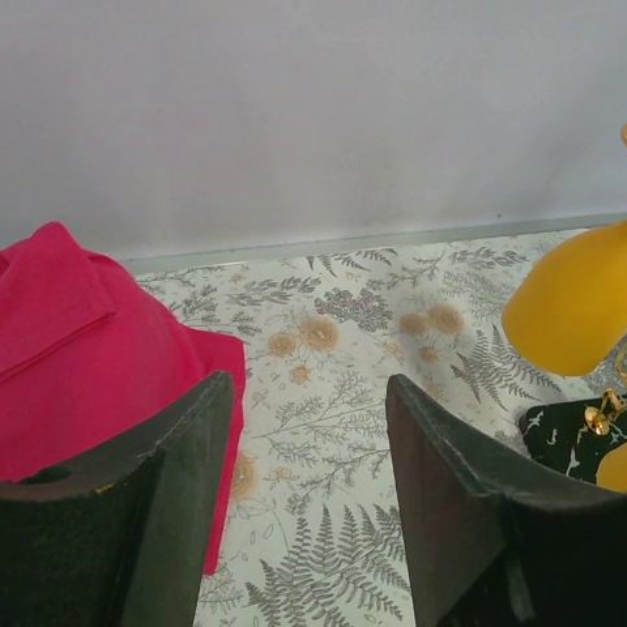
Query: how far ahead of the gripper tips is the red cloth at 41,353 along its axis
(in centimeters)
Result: 12.1 cm
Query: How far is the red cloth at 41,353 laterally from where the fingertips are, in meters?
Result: 0.181 m left
